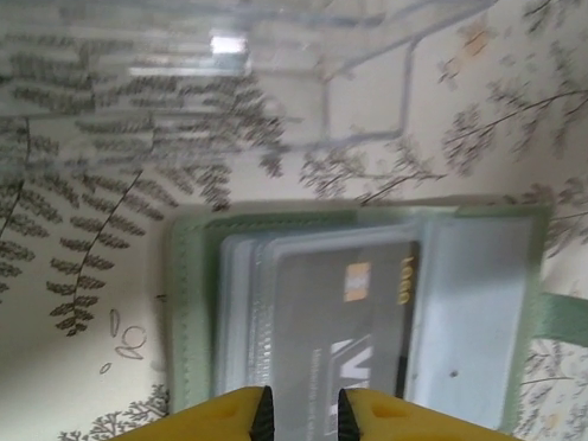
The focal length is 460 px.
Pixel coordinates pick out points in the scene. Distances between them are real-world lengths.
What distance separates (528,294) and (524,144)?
0.222ft

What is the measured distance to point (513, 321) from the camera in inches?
7.80

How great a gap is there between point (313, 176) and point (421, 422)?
7.8 cm

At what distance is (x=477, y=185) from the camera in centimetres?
17.3

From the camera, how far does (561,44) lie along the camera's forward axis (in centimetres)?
18.5

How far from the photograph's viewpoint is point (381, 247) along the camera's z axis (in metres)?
0.135

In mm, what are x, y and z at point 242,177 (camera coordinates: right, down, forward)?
(-14, -11, 122)

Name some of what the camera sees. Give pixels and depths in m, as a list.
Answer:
- holder [270, 61]: 0.121 m

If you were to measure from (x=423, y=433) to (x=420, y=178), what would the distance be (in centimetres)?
10.2

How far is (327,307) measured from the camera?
12.7cm

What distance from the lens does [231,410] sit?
79 mm

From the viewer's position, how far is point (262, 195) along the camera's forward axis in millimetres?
126

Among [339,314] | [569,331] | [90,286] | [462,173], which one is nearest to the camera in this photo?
[90,286]

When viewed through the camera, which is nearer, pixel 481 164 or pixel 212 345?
pixel 212 345

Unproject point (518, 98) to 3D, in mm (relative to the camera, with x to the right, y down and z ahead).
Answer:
(86, -46, 176)

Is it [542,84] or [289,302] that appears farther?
[542,84]

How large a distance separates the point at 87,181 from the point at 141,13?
0.039 meters

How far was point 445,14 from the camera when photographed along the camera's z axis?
0.149 m
